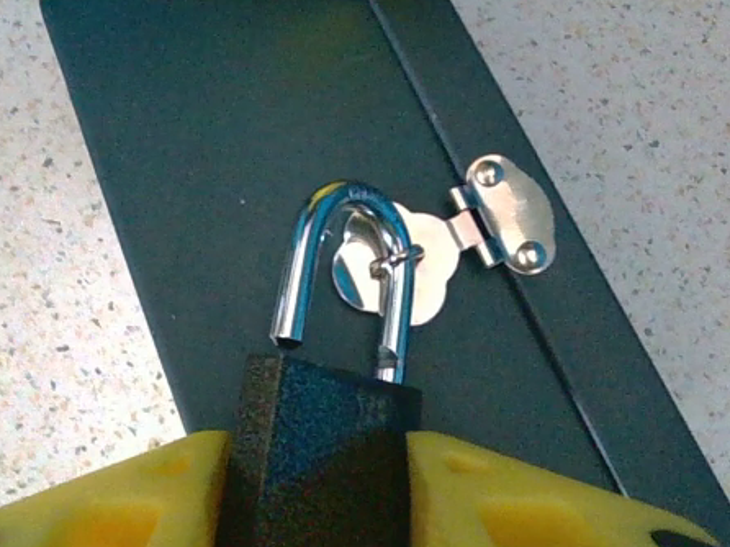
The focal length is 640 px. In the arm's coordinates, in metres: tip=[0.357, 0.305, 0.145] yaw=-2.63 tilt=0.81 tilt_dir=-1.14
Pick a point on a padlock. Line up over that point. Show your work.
Padlock: at (313, 528)
Where the gripper would land: (316, 465)
Offset right in the image ≈ -0.002 m
Offset up in the image ≈ -0.007 m
Image right, in the arm's axes = (cos(yaw), sin(yaw)) = (cos(-2.63), sin(-2.63)) = (-0.872, -0.490)
Image up, in the arm's axes = (-sin(yaw), cos(yaw)) = (0.490, -0.872)
Move = offset right * image right + offset up * image up = -0.002 * (-0.872, -0.490) + (-0.007) * (0.490, -0.872) = (-0.002, 0.007) m
Goal = tip + move = (0.357, 0.305) + (-0.002, 0.007) = (0.355, 0.312) m
Distance to move = sqrt((-0.002)^2 + 0.007^2) = 0.007 m
Lined up before moving (within 0.02 m)? 0.007 < 0.02, so yes
